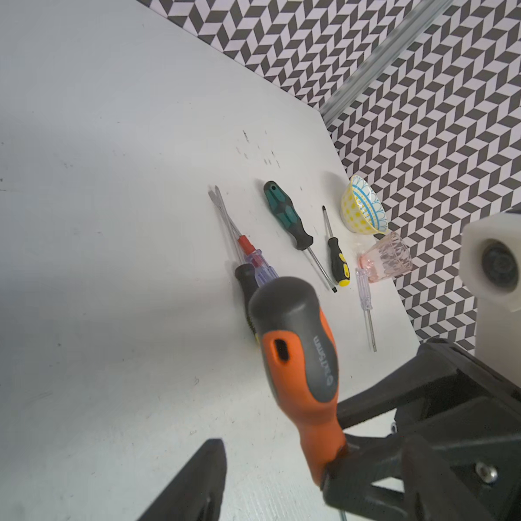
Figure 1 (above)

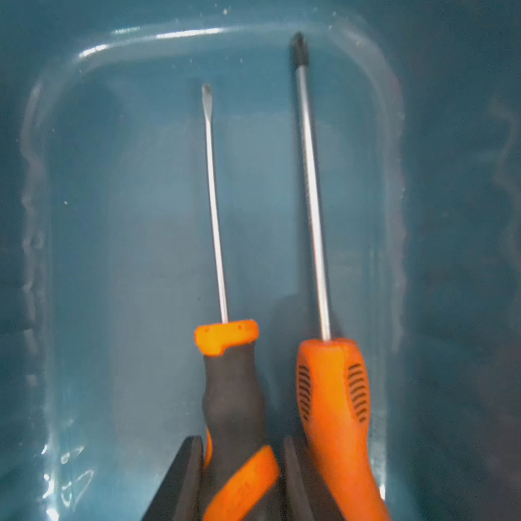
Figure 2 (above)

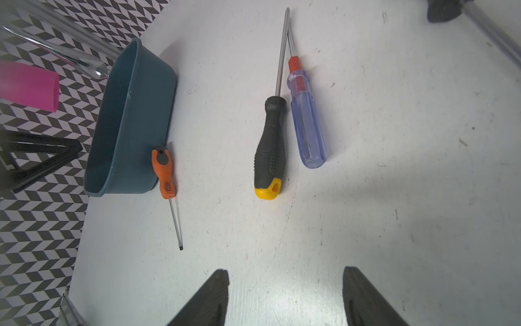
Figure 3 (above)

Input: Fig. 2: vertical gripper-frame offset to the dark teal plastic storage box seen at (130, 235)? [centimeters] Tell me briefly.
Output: Just 5.0 cm up.
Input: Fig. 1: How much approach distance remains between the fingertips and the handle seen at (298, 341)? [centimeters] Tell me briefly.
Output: Around 1.7 cm forward.
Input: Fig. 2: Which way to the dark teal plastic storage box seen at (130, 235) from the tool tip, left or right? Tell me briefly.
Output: Left, judging by the image.
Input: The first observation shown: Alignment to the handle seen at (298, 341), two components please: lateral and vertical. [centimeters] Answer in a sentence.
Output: It needs 0.1 cm to the right and 2.4 cm up.
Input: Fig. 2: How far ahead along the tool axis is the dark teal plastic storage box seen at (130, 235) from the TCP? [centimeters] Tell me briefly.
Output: 4.5 cm more.
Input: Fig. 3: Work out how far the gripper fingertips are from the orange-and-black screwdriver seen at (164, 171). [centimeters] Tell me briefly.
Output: Looks like 24.0 cm.
